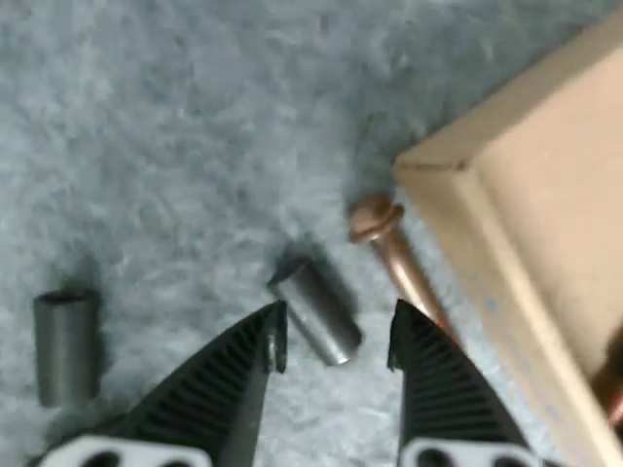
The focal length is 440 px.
- the point at 171,66 z distance from camera: 13 centimeters
- depth to the point at 491,313: 14 centimeters
- the point at 149,137 depth: 14 centimeters
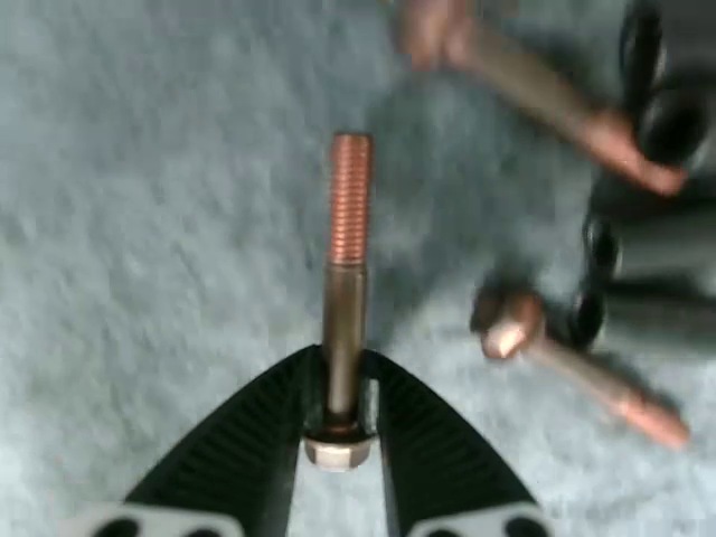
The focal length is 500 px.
- the point at 376,151 z distance from camera: 11 centimeters
- depth to the point at 39,250: 12 centimeters
- the point at 130,424 depth: 13 centimeters
